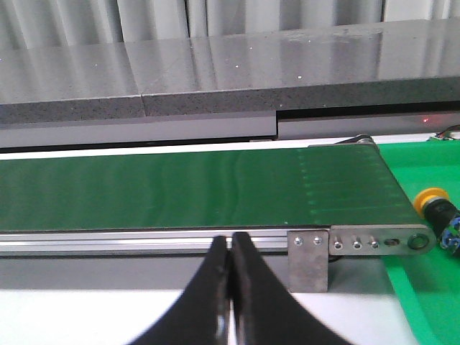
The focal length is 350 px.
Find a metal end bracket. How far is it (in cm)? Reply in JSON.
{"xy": [309, 259], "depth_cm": 29.8}
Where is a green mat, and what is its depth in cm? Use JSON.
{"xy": [424, 273], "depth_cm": 31.4}
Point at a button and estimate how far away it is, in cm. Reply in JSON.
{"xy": [436, 205], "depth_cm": 35.2}
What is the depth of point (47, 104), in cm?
59.6
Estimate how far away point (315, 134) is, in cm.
59.4
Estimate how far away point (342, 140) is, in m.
0.572
